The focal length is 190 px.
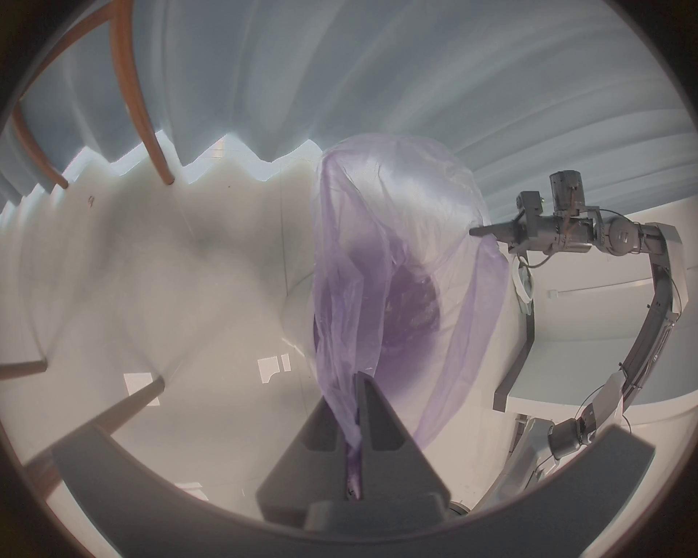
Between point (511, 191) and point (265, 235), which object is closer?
point (265, 235)

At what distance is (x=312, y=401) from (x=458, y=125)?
2.529ft

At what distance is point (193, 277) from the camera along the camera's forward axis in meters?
0.309

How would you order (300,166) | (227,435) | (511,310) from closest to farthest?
(227,435)
(300,166)
(511,310)

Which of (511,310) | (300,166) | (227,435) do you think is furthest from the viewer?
(511,310)

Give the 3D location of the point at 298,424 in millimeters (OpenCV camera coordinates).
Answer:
(-118, 348, 377)

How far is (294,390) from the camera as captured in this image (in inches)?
15.05

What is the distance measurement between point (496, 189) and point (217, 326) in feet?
3.275

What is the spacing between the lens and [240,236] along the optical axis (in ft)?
1.203

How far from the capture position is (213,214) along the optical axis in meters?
0.339

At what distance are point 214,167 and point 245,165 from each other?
0.076 m

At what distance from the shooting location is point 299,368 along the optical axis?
1.297ft

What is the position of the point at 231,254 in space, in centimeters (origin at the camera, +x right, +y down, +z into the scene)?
(-24.1, -5.3, 35.4)

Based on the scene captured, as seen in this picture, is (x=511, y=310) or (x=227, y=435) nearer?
(x=227, y=435)

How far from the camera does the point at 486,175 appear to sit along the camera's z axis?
52.2cm

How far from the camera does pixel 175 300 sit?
0.285 metres

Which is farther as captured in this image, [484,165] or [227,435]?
[484,165]

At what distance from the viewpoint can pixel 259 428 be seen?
0.327 m

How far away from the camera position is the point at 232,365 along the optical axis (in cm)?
32.6

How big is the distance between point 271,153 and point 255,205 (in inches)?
4.85

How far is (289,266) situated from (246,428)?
1.252 ft

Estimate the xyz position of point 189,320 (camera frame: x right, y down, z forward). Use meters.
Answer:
(-0.306, 0.080, 0.296)

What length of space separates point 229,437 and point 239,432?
0.029m
